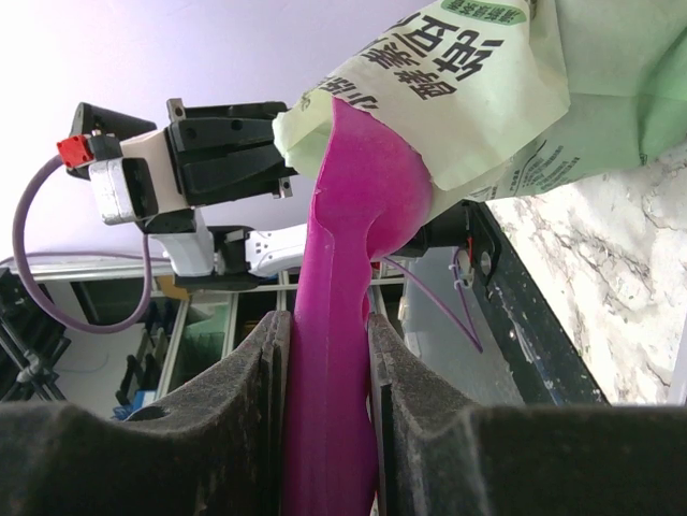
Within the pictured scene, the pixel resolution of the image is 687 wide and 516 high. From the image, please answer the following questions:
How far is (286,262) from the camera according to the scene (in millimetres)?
682

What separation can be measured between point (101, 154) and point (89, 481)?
1.006ft

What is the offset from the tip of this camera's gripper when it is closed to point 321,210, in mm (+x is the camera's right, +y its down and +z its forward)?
(-4, -36, 13)

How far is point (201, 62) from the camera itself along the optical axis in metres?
0.76

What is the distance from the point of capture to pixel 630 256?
1.091 feet

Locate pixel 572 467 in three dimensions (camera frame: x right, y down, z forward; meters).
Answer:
(0.016, 0.014, 0.031)

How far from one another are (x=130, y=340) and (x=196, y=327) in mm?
533

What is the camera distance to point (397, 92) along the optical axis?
20.6cm

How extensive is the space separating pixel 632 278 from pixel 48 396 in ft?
3.11

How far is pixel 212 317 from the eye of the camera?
2926 millimetres

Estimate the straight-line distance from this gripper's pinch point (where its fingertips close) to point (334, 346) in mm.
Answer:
31

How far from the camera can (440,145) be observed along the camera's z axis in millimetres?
196

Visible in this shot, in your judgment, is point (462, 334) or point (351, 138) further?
point (462, 334)

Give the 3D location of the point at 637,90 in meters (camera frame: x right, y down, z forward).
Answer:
(0.152, -0.087, 0.238)

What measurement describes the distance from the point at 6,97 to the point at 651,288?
0.94m

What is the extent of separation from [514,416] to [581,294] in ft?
1.36

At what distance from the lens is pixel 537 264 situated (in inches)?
18.74

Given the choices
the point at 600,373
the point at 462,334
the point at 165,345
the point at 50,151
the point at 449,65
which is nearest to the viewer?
the point at 449,65

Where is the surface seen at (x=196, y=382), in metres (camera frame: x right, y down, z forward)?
(-0.028, 0.024, 0.089)

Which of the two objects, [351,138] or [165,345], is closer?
[351,138]

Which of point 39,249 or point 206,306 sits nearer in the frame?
point 39,249

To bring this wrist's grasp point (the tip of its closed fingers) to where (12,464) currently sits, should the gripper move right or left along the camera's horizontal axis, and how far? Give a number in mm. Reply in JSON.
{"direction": "left", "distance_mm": 19}

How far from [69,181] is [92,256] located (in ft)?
0.56

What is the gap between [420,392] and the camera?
0.08m

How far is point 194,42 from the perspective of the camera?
74.6cm

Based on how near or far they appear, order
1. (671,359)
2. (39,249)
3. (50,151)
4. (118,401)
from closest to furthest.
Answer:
(671,359) → (50,151) → (39,249) → (118,401)

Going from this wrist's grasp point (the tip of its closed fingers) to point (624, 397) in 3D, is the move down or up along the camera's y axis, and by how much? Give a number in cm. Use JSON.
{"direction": "down", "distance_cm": 8.6}
